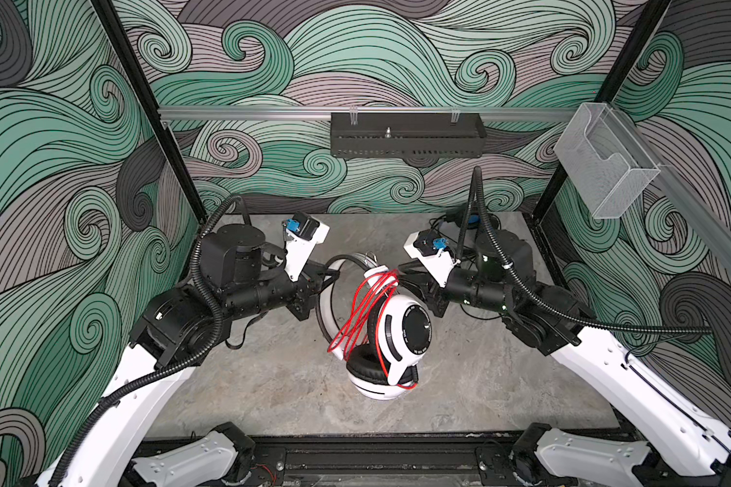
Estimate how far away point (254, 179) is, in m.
1.17
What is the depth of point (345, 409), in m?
0.83
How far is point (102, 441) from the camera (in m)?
0.36
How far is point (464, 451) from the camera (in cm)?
78.2
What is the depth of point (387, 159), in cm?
114.0
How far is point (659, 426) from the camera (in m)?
0.40
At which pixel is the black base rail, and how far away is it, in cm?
(283, 461), 75.0 cm
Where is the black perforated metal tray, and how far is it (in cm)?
(443, 135), 99.1 cm
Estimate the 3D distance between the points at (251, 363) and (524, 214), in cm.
103.5
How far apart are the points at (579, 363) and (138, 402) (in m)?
0.51
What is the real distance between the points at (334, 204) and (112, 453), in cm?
98.3
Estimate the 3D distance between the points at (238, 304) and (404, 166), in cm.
84.2
